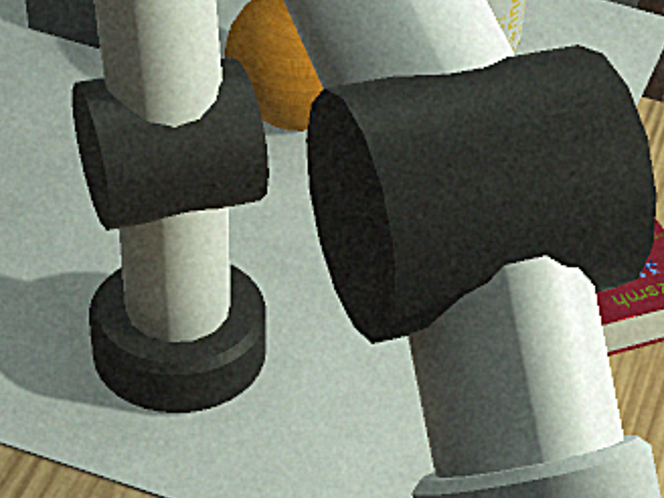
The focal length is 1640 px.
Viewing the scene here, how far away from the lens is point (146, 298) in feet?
2.56

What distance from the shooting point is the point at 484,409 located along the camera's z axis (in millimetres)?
398

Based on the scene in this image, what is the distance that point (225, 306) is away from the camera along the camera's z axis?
2.631ft

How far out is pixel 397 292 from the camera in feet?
1.28
